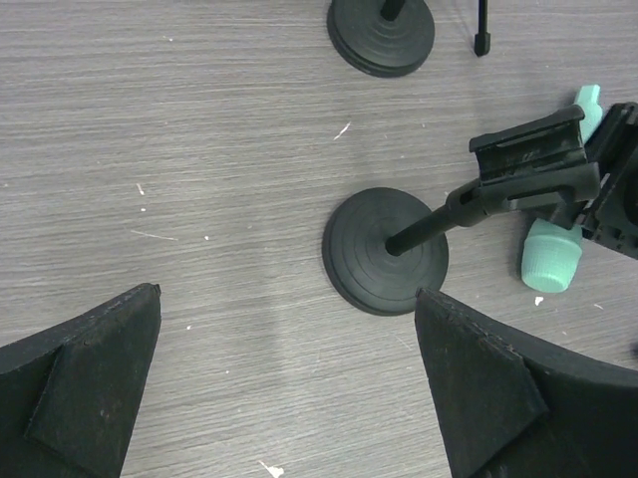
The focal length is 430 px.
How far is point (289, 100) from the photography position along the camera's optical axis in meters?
0.40

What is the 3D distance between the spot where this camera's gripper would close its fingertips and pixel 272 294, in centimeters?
20.5

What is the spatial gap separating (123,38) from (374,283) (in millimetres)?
305

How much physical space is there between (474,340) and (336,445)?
0.27 metres

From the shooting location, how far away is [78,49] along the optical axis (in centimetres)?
35.6

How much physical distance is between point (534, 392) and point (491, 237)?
0.36 m

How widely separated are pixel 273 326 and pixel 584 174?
9.33 inches

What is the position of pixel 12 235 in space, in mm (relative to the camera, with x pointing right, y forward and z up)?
(-233, 311, 3)

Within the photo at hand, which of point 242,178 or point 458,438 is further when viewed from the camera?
point 242,178

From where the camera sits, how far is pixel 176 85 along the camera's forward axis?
37.1 centimetres

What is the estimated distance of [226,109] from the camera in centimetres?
37.8

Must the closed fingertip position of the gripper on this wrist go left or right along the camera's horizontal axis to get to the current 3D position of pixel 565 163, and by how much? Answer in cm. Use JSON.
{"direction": "right", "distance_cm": 12.1}

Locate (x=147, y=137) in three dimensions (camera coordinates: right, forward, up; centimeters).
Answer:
(-14.5, 35.4, 8.5)

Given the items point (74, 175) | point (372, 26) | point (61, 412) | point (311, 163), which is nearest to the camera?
point (61, 412)

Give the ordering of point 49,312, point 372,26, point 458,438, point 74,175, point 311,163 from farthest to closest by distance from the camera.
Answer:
1. point 372,26
2. point 311,163
3. point 74,175
4. point 49,312
5. point 458,438

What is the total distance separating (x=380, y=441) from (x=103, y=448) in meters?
0.29

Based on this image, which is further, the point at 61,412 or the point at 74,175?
the point at 74,175

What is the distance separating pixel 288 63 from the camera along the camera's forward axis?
40.3 cm

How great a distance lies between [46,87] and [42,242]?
0.13 metres

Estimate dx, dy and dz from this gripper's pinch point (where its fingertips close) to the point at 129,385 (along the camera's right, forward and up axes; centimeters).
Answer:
(-4.2, -3.1, -2.3)

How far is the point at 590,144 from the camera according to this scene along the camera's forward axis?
343 mm

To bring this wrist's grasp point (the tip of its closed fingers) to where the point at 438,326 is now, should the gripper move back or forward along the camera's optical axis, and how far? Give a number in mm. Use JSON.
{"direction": "back", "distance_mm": 22}

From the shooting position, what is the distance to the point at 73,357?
3.44 inches

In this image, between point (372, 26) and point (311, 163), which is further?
point (372, 26)

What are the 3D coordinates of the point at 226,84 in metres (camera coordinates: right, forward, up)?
(-0.083, 0.383, 0.139)

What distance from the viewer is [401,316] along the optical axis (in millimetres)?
374

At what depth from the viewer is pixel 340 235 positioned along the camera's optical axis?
35.9cm
